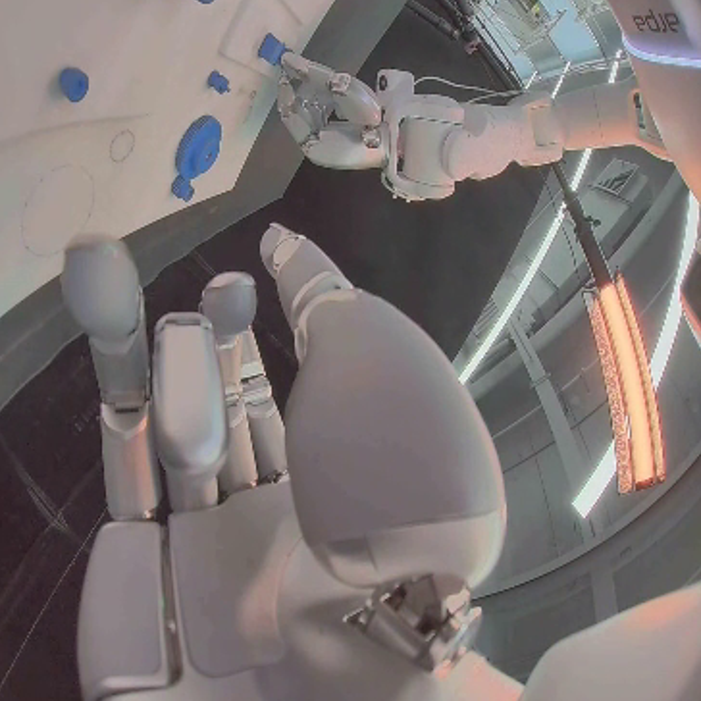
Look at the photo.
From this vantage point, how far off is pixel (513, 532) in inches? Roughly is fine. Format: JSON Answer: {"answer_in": 74}
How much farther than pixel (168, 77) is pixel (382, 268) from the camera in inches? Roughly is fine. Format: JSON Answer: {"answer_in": 33}
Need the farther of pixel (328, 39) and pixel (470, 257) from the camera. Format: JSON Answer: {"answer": "pixel (470, 257)"}
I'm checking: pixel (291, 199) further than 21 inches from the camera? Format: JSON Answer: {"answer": true}
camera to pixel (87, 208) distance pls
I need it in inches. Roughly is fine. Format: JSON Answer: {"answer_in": 5}
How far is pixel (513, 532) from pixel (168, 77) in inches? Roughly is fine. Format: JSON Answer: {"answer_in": 109}
